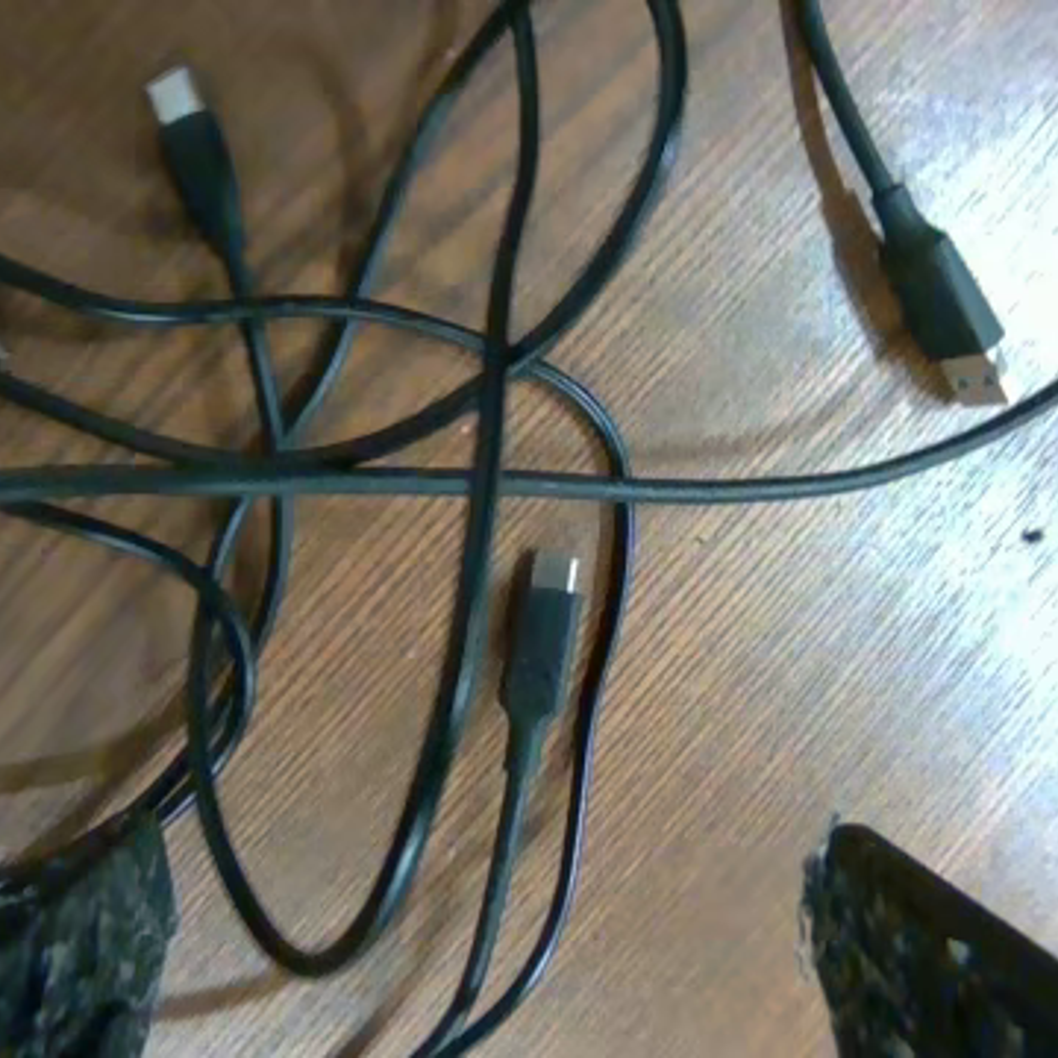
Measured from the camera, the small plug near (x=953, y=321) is 7 in away.
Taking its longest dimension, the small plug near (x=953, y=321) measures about 2 in.
